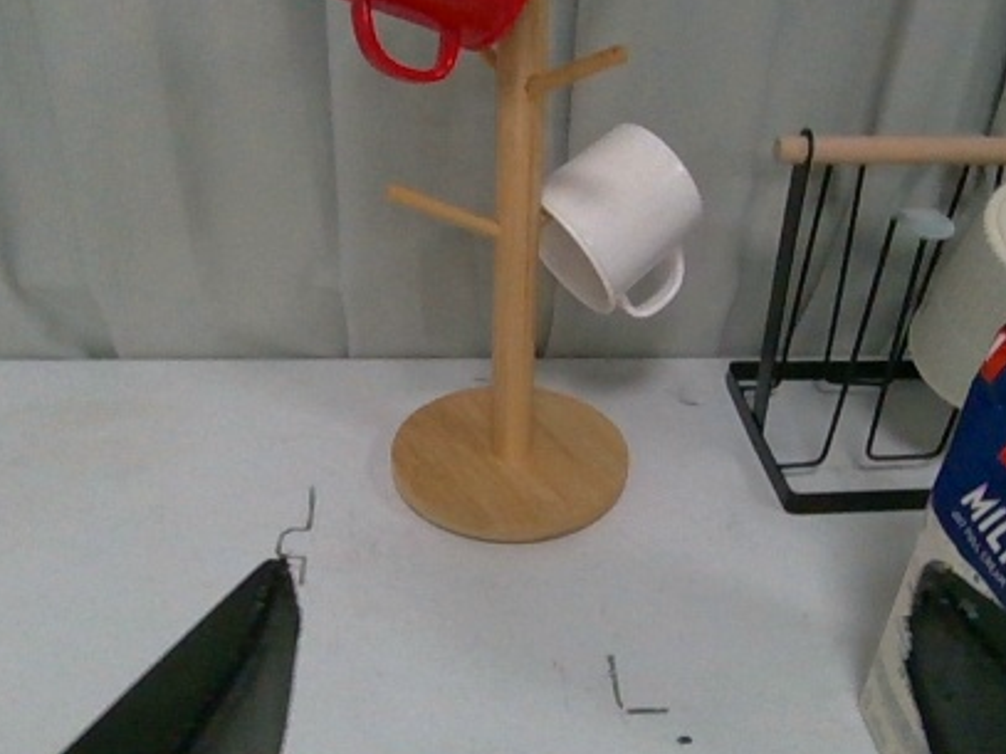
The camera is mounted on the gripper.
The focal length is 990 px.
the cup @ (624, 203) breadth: 0.086 m
